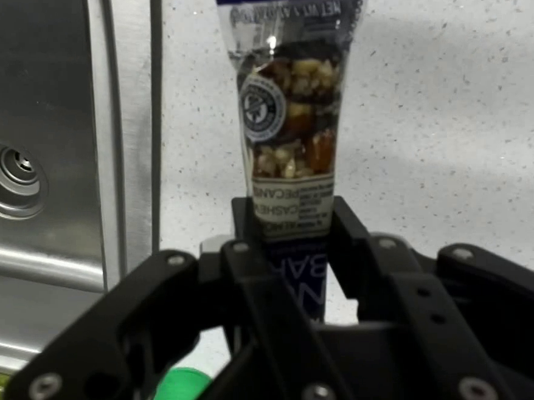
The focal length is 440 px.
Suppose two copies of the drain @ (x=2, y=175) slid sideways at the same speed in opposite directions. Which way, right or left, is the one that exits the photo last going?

Right.

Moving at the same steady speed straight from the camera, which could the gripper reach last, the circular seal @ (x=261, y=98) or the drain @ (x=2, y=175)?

The drain.

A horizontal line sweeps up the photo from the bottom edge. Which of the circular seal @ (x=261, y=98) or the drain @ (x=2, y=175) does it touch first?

The drain.

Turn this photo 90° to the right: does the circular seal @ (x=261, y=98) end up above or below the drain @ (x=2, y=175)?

Below.

